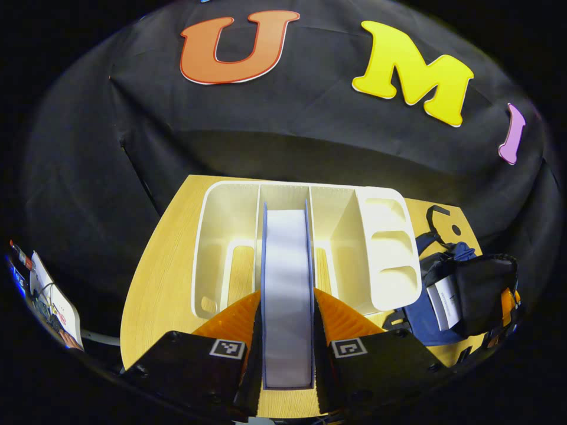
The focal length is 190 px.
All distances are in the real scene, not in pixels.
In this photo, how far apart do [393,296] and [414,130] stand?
0.466m

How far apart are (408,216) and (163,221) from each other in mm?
582

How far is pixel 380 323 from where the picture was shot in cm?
29.7

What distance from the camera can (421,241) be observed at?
1.430 ft

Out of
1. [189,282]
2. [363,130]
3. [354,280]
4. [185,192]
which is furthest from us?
[185,192]

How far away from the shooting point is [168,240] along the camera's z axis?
15.97 inches

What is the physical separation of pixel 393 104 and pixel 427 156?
208mm

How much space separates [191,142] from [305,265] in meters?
0.531

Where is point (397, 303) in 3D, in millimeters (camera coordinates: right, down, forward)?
(172, 156, 211)

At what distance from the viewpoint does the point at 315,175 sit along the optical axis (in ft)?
1.783

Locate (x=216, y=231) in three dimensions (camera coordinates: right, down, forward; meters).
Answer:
(-0.116, 0.036, 0.307)

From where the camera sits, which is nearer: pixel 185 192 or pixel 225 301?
pixel 225 301

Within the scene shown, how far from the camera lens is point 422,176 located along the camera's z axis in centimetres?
47.5

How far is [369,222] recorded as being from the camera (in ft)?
0.912

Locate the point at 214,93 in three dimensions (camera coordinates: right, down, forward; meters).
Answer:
(-0.177, -0.343, 0.359)

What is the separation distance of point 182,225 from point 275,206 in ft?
0.922

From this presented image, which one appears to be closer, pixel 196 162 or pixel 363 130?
pixel 363 130

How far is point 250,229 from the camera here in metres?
0.377

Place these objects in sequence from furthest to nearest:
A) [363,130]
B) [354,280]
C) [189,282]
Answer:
1. [363,130]
2. [189,282]
3. [354,280]

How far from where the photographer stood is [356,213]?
0.297 m

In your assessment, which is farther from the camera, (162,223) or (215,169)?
(215,169)

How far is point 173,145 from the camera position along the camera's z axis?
1.614 ft

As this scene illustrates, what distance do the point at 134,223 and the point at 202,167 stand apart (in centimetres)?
42.6
